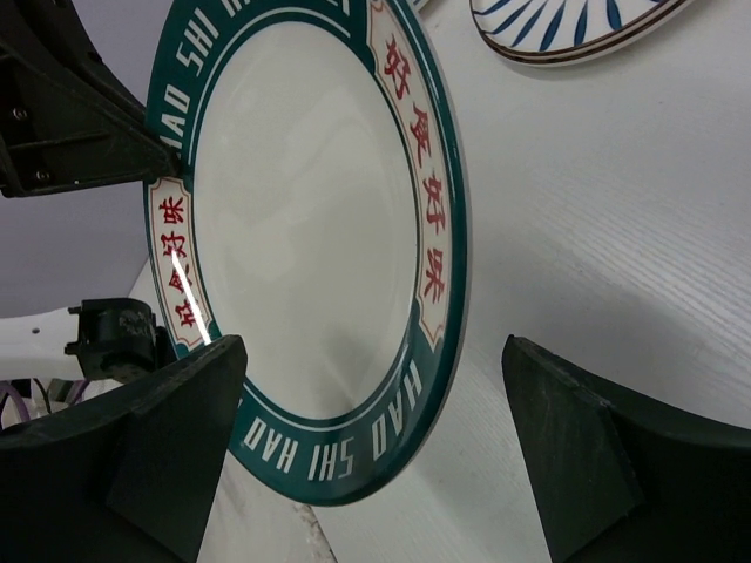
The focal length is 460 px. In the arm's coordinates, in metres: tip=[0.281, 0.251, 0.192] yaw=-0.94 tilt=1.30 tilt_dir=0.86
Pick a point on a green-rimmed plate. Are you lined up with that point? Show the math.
Green-rimmed plate: at (309, 235)
Where the gripper would land if lowered vertically: (371, 344)
Gap right in the image ≈ -0.026 m
Gap up in the image ≈ 0.045 m
Image right, in the arm's axes = (cos(yaw), sin(yaw)) = (cos(-0.94), sin(-0.94)) = (0.590, -0.808)
Image up, in the arm's axes = (-sin(yaw), cos(yaw)) = (0.808, 0.590)
Move = gap right × image right + gap up × image up = -0.026 × (0.590, -0.808) + 0.045 × (0.808, 0.590) = (0.021, 0.048) m
New position = tip + move = (0.281, 0.251) + (0.021, 0.048) = (0.302, 0.299) m
Distance to move = √(0.021² + 0.048²) = 0.052 m
Lined up (within 0.02 m)? 0.052 ≥ 0.02, so no
